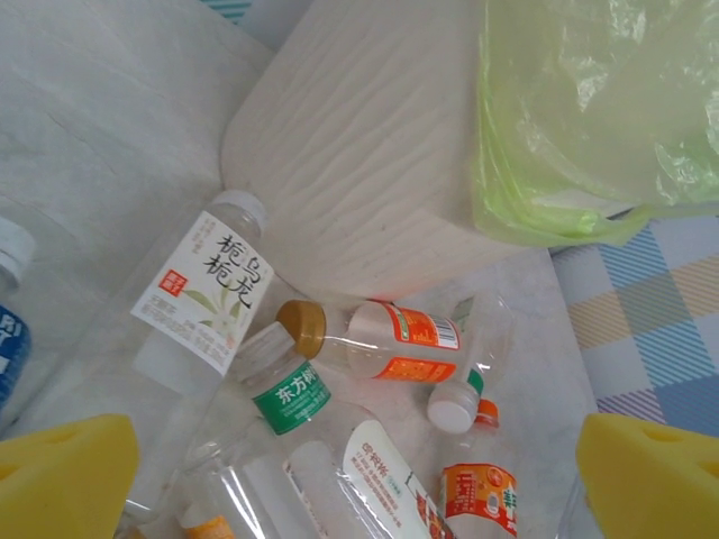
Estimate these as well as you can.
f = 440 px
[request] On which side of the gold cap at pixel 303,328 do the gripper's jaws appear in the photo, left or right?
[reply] Right
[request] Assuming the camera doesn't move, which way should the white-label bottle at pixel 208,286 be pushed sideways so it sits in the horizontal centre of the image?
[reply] Right
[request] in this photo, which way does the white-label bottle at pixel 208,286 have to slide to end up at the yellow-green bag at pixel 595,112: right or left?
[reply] Right
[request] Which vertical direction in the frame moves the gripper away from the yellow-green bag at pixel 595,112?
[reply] Down
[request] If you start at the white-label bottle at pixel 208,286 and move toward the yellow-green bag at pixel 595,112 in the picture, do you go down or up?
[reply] Up
